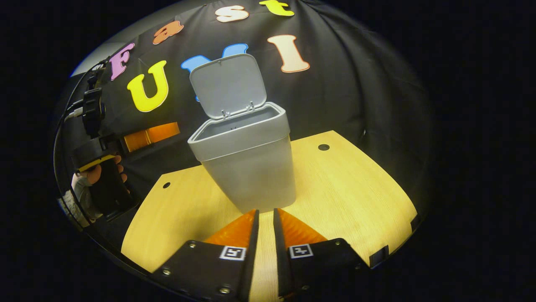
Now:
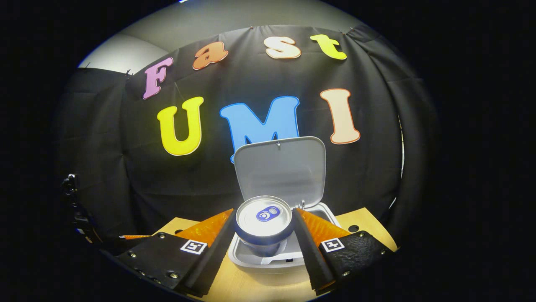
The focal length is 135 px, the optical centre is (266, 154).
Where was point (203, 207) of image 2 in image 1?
[183, 153]
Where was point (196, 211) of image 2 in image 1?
[178, 162]
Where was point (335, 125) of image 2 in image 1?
[283, 59]
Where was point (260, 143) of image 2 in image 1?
[205, 64]
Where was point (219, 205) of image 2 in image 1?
hidden
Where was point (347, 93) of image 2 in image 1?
[293, 37]
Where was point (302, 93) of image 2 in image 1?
[250, 41]
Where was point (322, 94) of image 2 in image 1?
[269, 39]
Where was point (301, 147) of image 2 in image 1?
[238, 62]
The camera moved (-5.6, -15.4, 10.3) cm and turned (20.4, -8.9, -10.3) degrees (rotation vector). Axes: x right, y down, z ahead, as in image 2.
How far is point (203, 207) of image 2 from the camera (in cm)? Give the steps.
Match in image 1: (183, 153)
Lens distortion: too large to triangulate
Depth by eye: about 61.8 cm
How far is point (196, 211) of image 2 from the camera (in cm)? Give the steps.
Match in image 1: (178, 162)
Lens distortion: too large to triangulate
Depth by eye: about 62.1 cm
